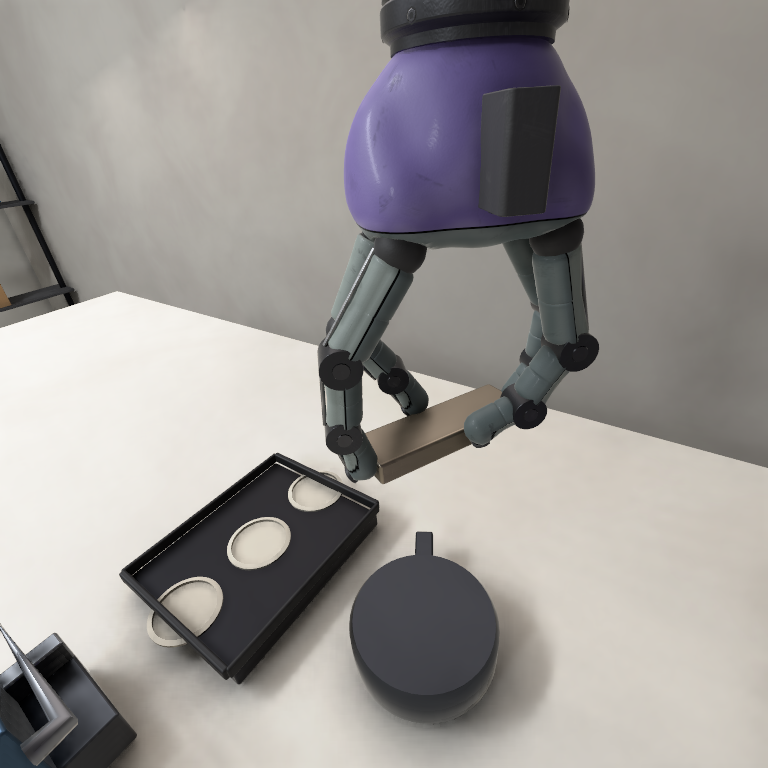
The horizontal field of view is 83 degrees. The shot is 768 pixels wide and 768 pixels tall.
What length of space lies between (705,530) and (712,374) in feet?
2.02

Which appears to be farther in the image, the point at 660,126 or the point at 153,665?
the point at 660,126

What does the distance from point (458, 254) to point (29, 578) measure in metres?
0.99

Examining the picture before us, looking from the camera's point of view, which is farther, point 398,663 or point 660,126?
point 660,126

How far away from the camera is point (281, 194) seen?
1336 mm

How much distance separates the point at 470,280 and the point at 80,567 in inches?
37.77

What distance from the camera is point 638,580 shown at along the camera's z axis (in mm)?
376

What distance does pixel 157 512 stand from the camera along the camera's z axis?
48.6cm

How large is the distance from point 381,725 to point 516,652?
11.3 cm

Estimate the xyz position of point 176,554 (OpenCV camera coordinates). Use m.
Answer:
(-0.198, 0.162, 0.413)

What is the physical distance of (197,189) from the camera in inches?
61.30

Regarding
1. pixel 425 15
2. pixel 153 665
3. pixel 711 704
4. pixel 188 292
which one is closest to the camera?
pixel 425 15

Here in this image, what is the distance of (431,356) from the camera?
129.0 centimetres

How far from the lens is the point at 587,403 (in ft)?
3.52

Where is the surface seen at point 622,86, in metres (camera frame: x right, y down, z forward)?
(0.418, -0.522, 0.760)

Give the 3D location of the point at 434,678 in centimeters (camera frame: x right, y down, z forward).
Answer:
(3.3, 19.5, 28.7)

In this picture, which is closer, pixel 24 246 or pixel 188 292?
pixel 188 292

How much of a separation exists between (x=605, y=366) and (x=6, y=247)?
356.4 centimetres

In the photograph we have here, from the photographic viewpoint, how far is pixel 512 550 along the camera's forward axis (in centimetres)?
41.1

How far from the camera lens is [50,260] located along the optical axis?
8.501 ft

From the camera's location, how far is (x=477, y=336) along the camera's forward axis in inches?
45.89

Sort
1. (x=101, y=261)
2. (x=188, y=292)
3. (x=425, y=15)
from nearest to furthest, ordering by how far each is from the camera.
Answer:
(x=425, y=15), (x=188, y=292), (x=101, y=261)

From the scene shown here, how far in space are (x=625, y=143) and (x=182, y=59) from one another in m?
1.29
